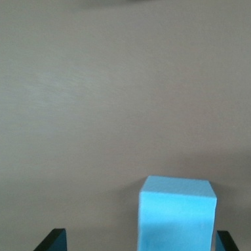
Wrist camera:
<question>How far must I translate sideways so my jaws align with the blue block located at (176,225)? (Unit: mm)</question>
<answer>23 mm right.</answer>
<question>Measured only along the gripper's pointing direction, how far away from the fingertips is the blue block located at (176,225)? (Unit: mm)</question>
<answer>Approx. 26 mm.</answer>
